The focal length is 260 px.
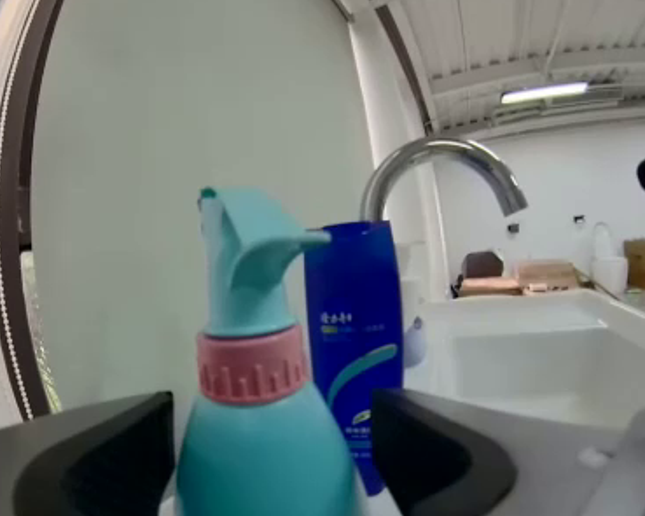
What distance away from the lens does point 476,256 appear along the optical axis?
261.1cm

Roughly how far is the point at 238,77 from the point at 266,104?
3.50 inches

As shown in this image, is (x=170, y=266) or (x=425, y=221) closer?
(x=170, y=266)

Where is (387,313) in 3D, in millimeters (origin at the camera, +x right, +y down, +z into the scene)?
(34, 29, 138)

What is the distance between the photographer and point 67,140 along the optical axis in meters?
0.169

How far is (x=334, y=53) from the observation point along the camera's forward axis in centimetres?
108.0

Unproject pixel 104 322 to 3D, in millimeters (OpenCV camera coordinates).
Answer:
(-202, 61, 190)

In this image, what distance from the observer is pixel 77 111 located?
0.582 feet

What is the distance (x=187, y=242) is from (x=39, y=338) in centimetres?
19.4

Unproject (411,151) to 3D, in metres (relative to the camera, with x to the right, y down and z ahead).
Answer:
(0.078, -0.090, 0.219)

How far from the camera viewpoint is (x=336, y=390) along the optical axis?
0.451ft

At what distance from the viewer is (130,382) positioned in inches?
7.95

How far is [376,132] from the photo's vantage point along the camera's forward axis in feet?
4.925

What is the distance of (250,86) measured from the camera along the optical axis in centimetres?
46.5

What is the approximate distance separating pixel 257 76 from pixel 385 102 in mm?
1237

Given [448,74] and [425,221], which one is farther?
[448,74]

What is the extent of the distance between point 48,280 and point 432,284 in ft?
5.226

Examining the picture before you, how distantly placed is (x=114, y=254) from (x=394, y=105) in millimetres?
1673

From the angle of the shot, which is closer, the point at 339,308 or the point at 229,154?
the point at 339,308

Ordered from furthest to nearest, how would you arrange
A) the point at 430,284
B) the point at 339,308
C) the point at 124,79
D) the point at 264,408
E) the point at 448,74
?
the point at 448,74
the point at 430,284
the point at 124,79
the point at 339,308
the point at 264,408

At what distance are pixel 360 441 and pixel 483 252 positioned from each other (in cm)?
292.7

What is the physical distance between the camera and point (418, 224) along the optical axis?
1449 mm

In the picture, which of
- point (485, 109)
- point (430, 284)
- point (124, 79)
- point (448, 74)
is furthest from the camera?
point (485, 109)
